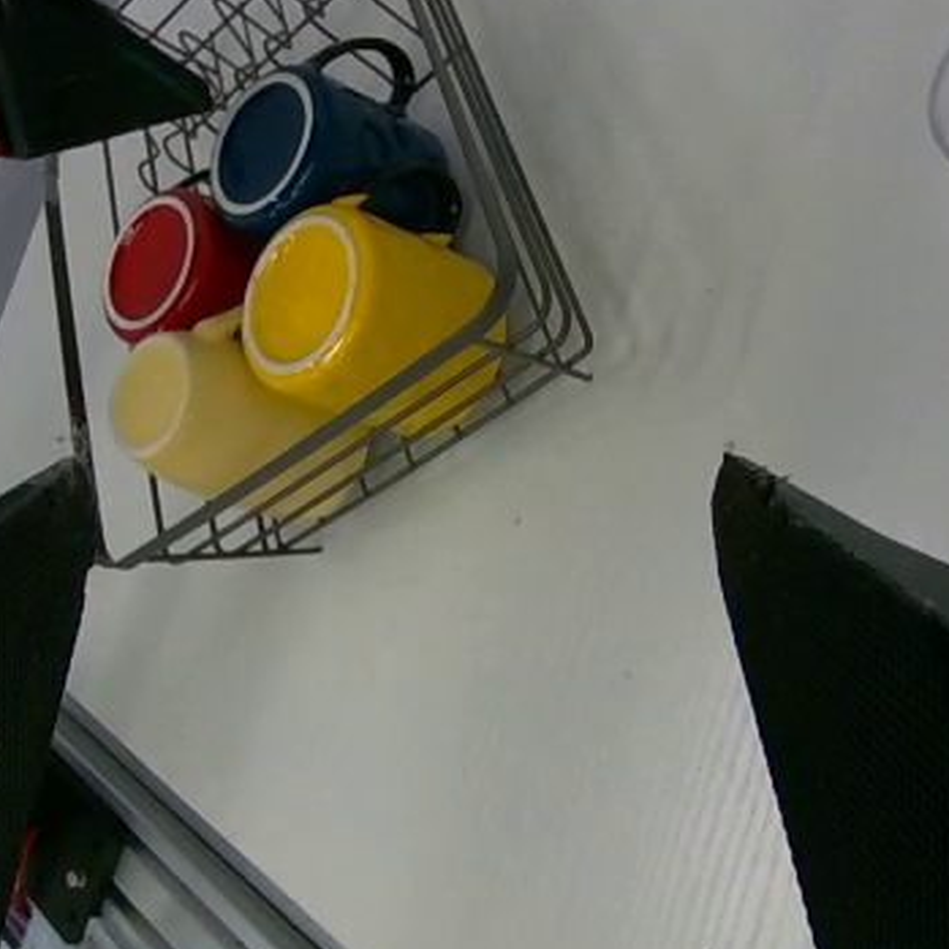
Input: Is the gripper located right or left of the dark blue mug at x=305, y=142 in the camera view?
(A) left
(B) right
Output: (B)
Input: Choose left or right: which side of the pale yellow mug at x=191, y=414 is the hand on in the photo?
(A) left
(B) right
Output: (B)
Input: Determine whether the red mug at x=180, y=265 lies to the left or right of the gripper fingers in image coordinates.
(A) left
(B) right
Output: (A)
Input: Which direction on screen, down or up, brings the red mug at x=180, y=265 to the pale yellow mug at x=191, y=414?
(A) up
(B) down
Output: (B)
